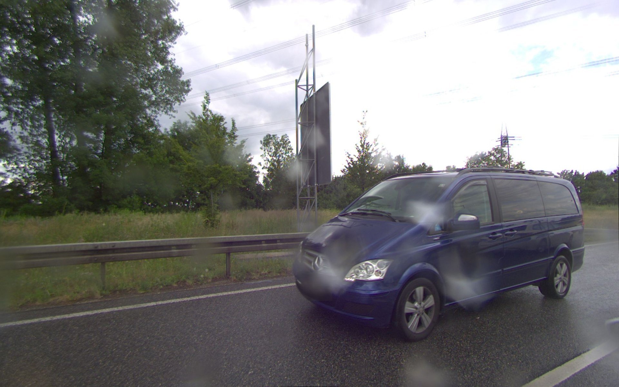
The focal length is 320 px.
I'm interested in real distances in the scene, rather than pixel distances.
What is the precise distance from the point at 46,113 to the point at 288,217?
79.4 ft

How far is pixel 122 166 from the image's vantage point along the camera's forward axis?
84.7ft

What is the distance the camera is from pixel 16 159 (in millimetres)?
24793

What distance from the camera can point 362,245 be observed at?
512cm

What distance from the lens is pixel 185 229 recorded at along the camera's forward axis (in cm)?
1165

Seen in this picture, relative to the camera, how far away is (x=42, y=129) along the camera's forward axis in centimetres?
2264

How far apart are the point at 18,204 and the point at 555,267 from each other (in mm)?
30655

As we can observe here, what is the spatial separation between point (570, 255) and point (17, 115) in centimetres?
3103

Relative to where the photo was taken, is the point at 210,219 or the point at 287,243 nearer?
the point at 287,243

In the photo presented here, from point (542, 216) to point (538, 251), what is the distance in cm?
51

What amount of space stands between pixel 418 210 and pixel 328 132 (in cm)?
377

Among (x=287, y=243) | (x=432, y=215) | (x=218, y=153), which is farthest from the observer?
(x=218, y=153)

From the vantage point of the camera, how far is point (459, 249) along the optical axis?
380 centimetres

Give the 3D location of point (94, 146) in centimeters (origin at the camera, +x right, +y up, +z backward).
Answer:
(-1642, 356, -2403)

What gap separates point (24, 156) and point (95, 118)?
19.9ft

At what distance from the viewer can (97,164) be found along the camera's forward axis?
23508 millimetres

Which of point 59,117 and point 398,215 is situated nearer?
point 398,215

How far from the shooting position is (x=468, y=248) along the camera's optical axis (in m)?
3.88

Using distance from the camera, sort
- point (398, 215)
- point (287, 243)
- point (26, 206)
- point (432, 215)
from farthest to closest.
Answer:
point (26, 206) > point (287, 243) > point (398, 215) > point (432, 215)

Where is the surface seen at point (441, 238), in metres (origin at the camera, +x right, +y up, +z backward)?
(1.58, -0.49, -3.87)

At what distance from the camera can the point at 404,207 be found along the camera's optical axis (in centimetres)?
553

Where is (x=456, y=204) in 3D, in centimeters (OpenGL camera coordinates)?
(258, -14, -563)

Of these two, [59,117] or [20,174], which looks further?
[20,174]
